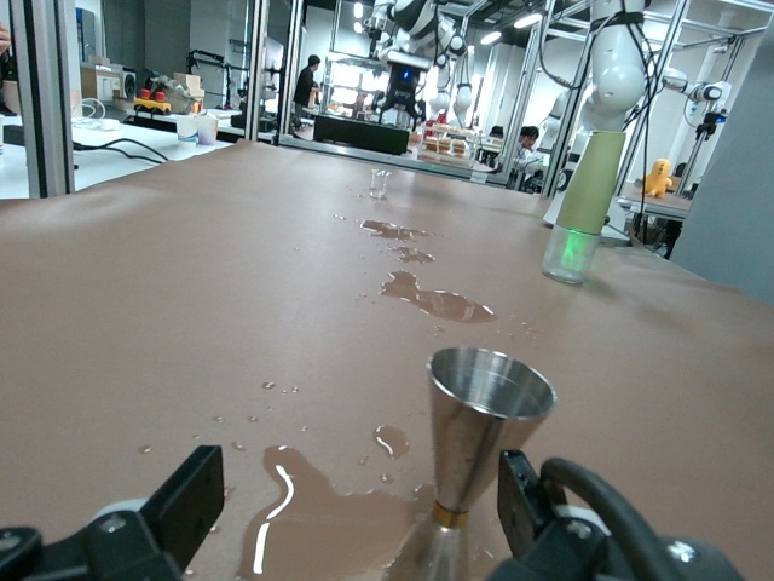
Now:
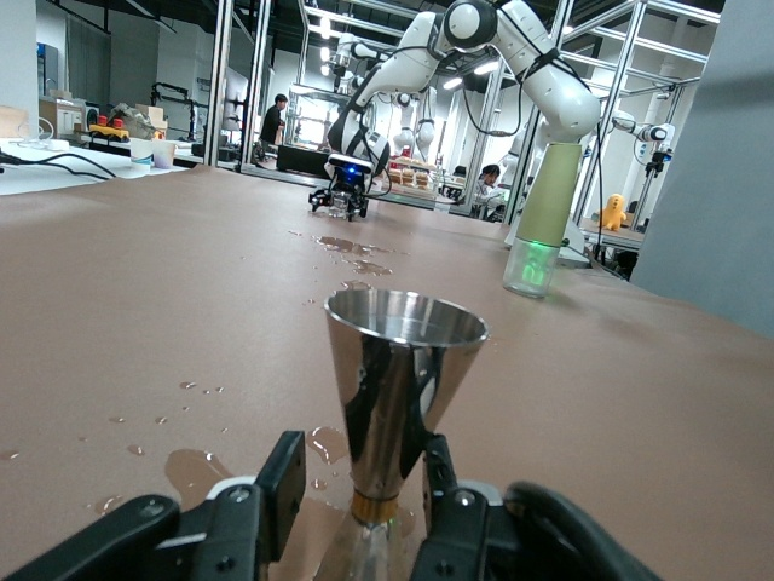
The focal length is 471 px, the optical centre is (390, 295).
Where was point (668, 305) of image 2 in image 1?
[708, 289]
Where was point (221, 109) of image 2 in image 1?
[260, 81]
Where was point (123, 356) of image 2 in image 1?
[211, 357]
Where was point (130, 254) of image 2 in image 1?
[196, 249]
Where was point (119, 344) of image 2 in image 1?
[205, 345]
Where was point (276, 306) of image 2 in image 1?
[332, 302]
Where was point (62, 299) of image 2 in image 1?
[150, 300]
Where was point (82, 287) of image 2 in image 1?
[164, 287]
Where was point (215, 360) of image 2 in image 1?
[287, 359]
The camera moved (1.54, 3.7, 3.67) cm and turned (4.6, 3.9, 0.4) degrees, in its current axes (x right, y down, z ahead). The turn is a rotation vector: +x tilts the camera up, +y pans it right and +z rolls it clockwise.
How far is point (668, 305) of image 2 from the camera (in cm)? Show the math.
Same point in image 1: (708, 289)
Lens distortion: small
With the camera's turn undone = (708, 289) rotated by (-4.6, -3.9, -0.4) degrees = (664, 324)
Parallax in y = 324 - 305 = 19 px
Pixels from centre = 324 - 295 = 29 px
Depth = (focal length * move down - pixels from centre * move ahead) / parallax = (471 * 3.7 - 29 * 3.67) / 19 = (1742.7 - 106.43) / 19 = 1636.27 / 19 = 86.1 cm
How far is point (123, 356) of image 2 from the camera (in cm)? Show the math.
Same point in image 1: (211, 357)
Lens distortion: small
With the camera's turn undone = (211, 357) rotated by (-4.6, -3.9, -0.4) degrees = (171, 400)
Parallax in x = 171 - 123 = 48 px
Pixels from centre = 171 - 390 = -219 px
Depth = (focal length * move right - pixels from centre * move ahead) / parallax = (471 * 1.54 - (-219) * 3.67) / 48 = (725.34 - (-803.73)) / 48 = 1529.07 / 48 = 31.9 cm
